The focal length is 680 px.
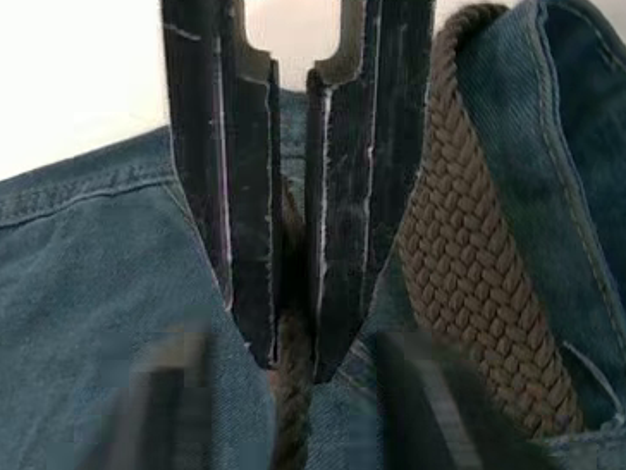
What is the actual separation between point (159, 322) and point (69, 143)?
105 mm

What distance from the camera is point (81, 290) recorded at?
0.24 meters

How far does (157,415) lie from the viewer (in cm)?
7.1

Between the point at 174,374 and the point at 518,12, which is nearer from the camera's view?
the point at 174,374

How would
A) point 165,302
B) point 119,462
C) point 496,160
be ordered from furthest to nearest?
point 165,302, point 496,160, point 119,462

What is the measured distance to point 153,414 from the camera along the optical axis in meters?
0.07

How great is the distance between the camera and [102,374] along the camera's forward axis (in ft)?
0.73

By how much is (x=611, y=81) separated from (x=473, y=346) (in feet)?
0.26

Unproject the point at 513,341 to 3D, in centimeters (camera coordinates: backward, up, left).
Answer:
(-15.6, -2.4, -4.5)

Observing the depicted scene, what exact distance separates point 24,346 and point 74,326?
2.3 centimetres

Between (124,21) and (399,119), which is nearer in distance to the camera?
(399,119)

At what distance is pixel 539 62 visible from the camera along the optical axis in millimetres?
176

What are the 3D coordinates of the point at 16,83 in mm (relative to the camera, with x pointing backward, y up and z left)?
(-315, 72, 140)

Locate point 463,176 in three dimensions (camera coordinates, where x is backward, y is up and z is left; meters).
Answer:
(-0.174, 0.014, -0.037)

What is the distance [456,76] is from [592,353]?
8.1cm

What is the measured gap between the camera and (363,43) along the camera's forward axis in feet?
0.29

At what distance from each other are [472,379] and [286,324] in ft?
0.11

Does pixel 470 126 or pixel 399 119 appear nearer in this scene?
pixel 399 119

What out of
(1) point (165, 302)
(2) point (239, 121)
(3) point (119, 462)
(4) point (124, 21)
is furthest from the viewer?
(4) point (124, 21)

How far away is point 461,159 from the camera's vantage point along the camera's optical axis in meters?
0.18

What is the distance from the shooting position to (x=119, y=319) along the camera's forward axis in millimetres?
229

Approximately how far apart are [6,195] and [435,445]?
24.9 cm

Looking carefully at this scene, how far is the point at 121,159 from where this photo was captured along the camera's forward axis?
0.26 m
